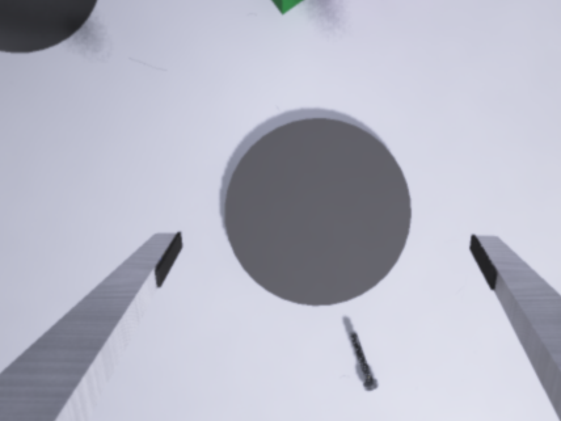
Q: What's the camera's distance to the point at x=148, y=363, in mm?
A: 246 mm
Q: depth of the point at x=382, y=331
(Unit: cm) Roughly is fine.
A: 24 cm
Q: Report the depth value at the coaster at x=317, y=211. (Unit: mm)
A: 238 mm
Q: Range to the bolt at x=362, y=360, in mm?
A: 240 mm
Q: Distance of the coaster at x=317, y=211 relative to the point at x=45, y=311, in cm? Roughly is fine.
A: 14 cm
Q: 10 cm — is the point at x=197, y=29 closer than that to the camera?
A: No
